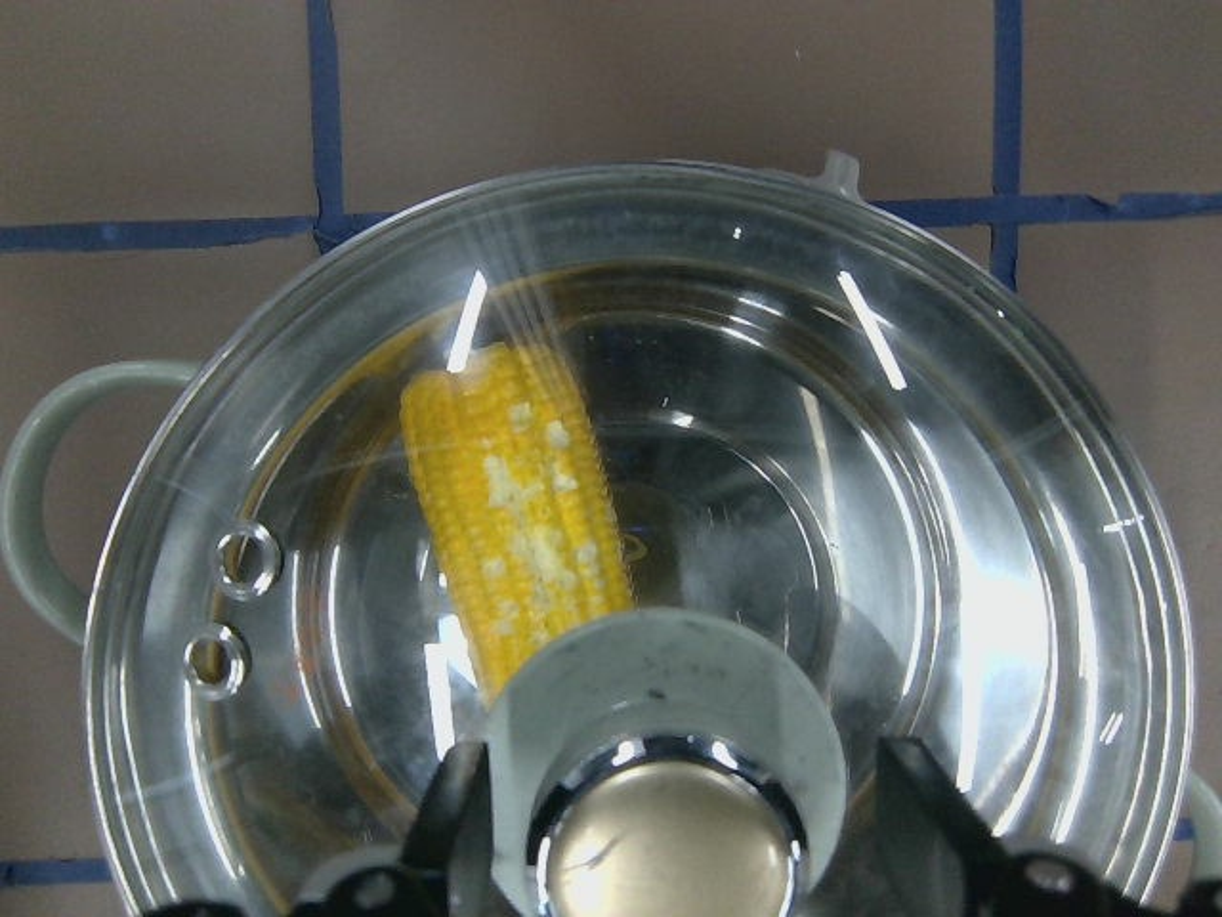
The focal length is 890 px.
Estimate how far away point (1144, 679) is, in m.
0.201
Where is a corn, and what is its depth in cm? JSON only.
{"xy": [512, 497], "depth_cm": 23.1}
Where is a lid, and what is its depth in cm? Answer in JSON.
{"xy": [917, 497], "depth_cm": 23.3}
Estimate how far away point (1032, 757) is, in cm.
21.6
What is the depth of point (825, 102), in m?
0.310
